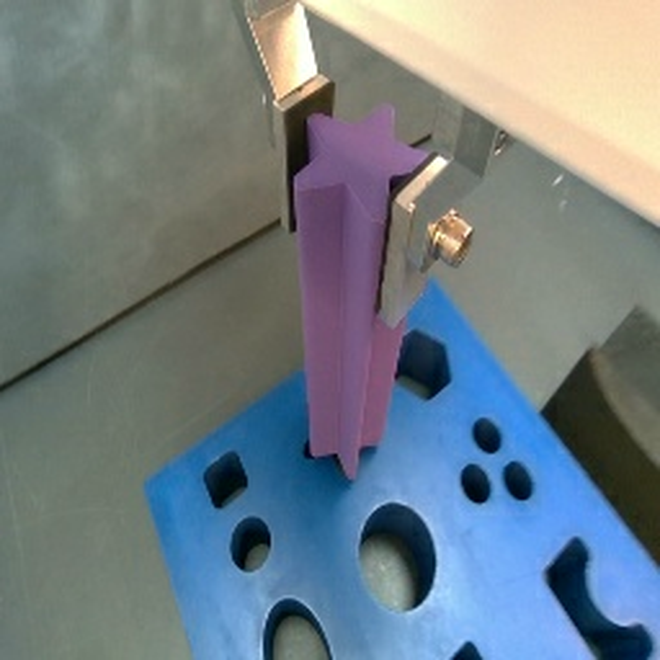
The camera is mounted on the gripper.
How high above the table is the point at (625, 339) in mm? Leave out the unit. 20
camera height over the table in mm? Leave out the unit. 288
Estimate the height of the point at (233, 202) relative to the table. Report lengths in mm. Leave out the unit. 26
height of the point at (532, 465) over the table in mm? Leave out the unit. 49
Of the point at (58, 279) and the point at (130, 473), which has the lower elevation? point at (130, 473)
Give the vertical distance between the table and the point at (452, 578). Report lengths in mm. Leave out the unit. 49
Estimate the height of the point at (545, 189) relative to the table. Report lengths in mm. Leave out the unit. 0
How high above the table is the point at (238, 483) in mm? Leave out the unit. 16
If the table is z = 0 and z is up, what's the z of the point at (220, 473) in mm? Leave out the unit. 37
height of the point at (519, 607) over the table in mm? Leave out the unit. 49
